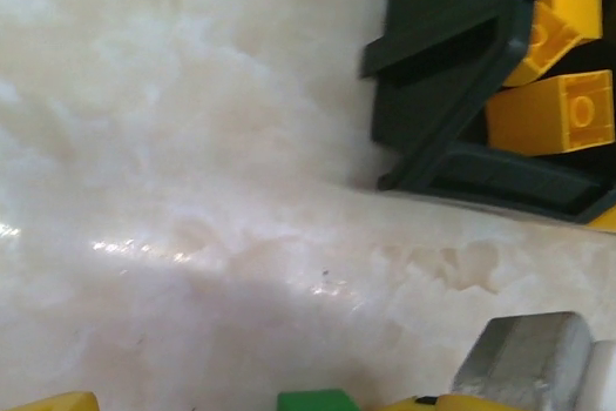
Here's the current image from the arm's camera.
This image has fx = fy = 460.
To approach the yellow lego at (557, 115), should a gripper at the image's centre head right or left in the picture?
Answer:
right
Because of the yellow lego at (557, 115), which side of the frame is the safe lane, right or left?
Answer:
left
